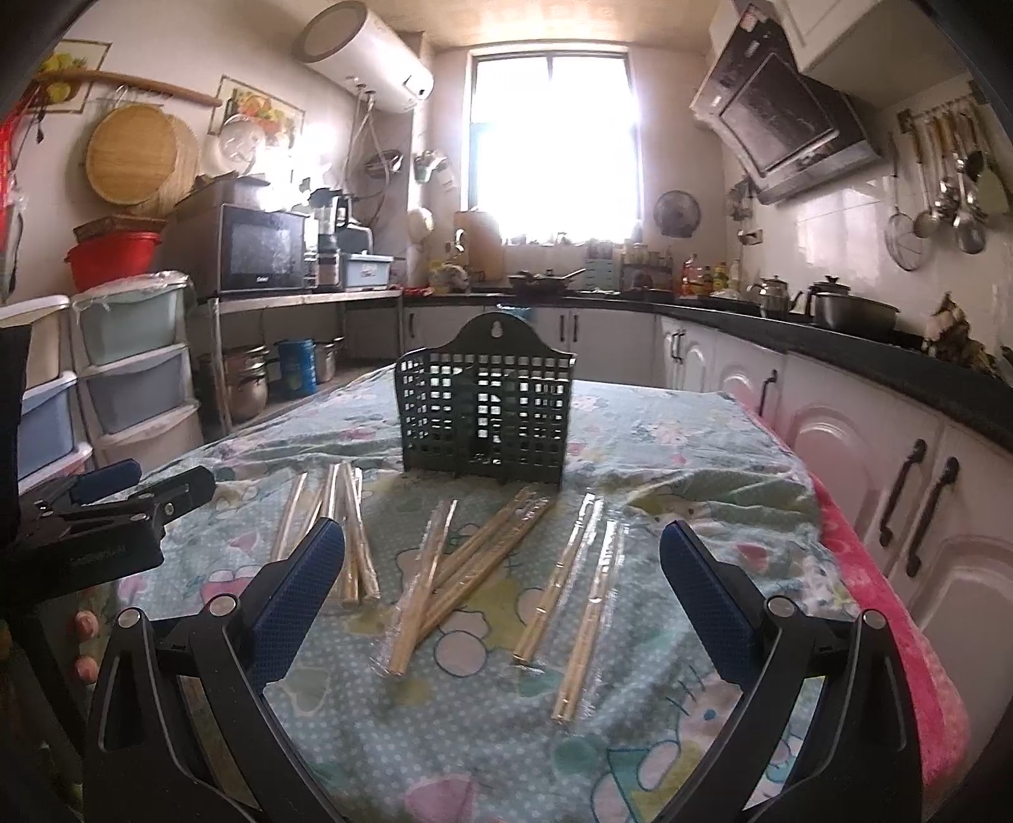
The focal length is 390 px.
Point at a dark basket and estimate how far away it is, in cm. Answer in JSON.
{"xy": [483, 404], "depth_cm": 37.7}
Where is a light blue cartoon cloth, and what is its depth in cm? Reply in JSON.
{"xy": [462, 741], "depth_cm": 12.9}
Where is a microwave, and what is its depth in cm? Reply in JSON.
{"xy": [230, 249], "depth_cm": 80.6}
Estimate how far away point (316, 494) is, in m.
0.346
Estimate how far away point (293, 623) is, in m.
0.071
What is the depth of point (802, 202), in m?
1.027
